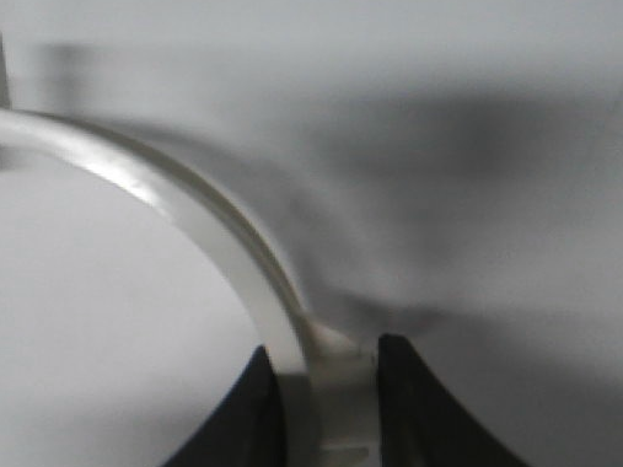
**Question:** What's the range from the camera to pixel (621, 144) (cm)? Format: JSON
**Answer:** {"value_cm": 13}

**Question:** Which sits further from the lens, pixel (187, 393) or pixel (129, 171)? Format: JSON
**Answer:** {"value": "pixel (187, 393)"}

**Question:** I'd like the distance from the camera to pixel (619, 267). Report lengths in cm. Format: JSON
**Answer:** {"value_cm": 14}

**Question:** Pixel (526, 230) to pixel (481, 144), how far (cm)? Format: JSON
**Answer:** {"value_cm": 2}

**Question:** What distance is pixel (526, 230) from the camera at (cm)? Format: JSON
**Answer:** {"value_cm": 14}

